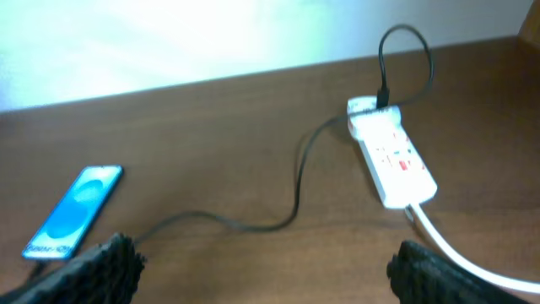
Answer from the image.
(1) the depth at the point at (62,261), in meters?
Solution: roughly 0.344 m
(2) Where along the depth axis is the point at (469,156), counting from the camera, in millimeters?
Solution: roughly 380 mm
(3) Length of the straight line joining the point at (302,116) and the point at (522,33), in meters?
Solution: roughly 0.535 m
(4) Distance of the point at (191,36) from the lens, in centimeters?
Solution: roughly 56.7 cm
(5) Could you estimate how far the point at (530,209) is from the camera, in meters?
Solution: roughly 0.313 m
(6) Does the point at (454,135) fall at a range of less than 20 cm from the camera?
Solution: no
